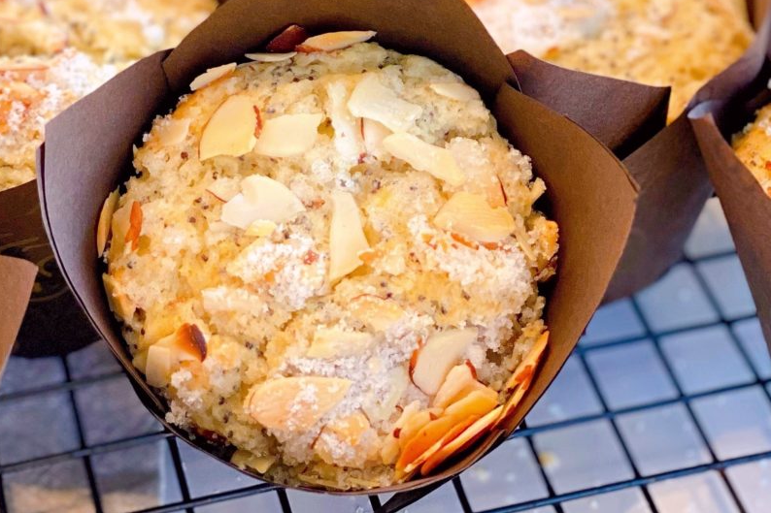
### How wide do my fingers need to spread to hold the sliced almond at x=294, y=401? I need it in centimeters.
Roughly 0.8 centimeters.

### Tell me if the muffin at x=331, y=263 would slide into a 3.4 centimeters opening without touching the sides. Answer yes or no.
no

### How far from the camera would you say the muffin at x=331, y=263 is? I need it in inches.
10.5 inches or so.

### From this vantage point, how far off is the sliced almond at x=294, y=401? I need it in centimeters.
Estimated at 25.9 centimeters.

